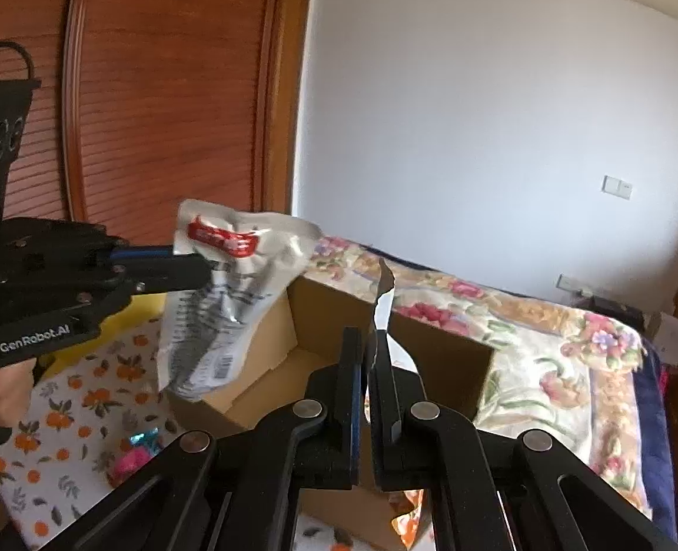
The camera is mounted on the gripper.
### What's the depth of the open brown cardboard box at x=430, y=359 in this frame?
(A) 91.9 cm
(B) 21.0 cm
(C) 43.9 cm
(C)

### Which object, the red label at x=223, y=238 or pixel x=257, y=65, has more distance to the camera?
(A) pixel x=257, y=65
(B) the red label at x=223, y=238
(A)

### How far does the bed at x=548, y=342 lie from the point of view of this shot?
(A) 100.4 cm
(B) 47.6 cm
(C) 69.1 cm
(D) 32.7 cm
(A)

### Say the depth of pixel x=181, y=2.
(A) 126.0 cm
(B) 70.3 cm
(B)

